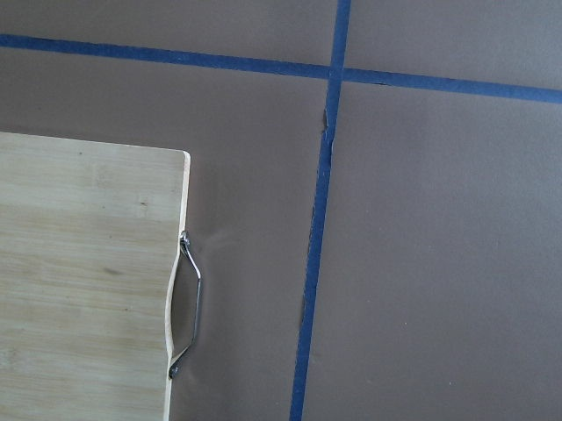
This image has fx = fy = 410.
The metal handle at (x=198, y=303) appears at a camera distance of 13.0 inches.
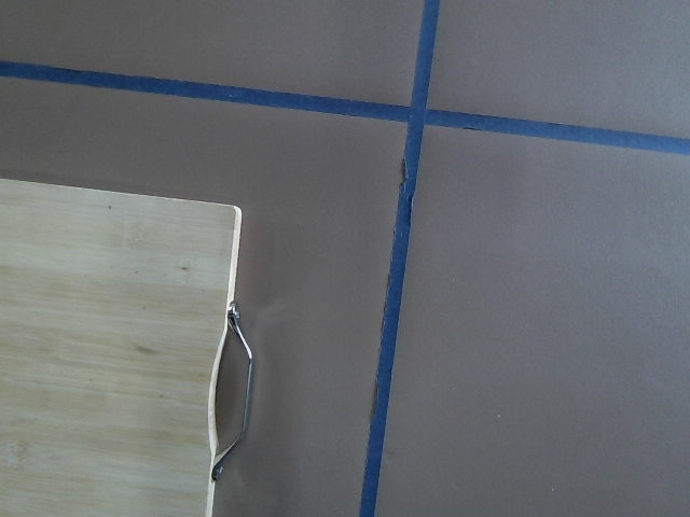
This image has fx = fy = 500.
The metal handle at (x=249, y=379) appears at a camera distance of 13.2 inches.
